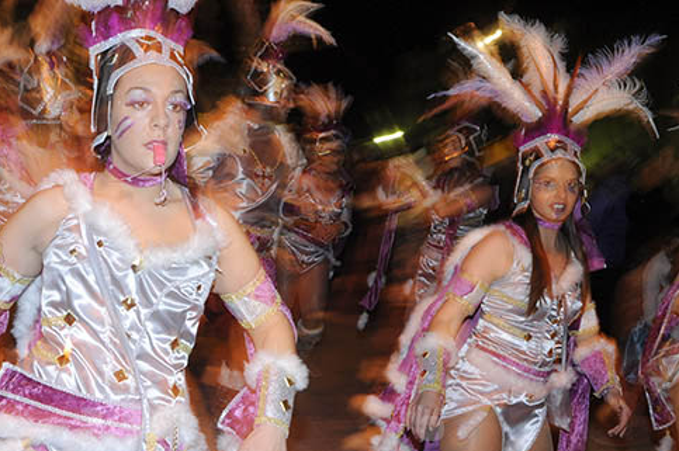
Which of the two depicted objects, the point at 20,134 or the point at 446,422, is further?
the point at 20,134

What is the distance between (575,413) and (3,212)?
3.47 metres

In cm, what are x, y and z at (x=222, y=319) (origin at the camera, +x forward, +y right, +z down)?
(774, -107, 87)

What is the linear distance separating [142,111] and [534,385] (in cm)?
215

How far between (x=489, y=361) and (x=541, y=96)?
1.25m

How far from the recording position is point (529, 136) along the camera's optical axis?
4.02 metres

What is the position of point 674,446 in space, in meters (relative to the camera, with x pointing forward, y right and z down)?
(5.56, 2.12, 1.41)

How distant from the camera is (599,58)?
13.6ft

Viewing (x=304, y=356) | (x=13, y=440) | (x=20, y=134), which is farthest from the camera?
(x=304, y=356)

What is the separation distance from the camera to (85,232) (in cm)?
239

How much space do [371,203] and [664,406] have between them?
9460mm

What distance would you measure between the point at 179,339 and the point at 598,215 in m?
7.63

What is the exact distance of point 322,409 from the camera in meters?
7.58

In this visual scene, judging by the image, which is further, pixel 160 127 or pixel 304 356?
pixel 304 356

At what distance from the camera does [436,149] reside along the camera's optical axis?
8358 millimetres

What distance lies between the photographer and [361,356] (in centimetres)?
1006

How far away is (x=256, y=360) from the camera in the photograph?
253cm

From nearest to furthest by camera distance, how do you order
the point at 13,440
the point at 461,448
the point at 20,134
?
the point at 13,440, the point at 461,448, the point at 20,134

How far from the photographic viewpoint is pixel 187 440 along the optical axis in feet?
7.72

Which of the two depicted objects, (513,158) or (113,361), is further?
(513,158)

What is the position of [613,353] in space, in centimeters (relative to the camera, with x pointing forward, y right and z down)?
(400, 125, 59)

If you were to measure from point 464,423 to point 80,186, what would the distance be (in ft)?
6.41

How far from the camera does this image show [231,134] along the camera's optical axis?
686 cm
